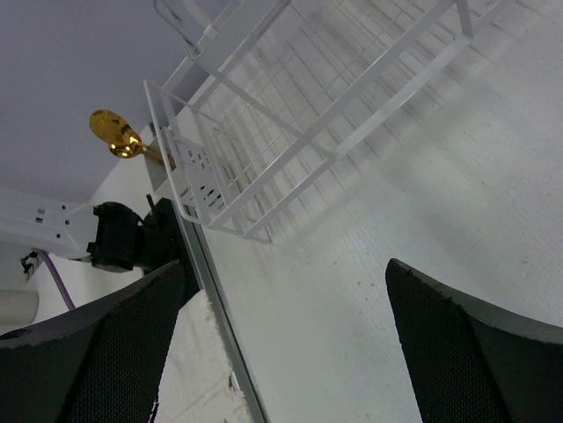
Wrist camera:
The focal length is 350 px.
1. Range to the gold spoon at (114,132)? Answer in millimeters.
I'd say 434 mm.
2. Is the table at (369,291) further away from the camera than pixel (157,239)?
No.
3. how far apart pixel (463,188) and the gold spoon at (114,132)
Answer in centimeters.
Best guess: 40.7 cm.
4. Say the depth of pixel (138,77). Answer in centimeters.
It's 61.8 cm away.
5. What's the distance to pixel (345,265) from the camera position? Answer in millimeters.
About 378 mm.
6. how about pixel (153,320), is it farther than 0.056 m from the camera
Yes.
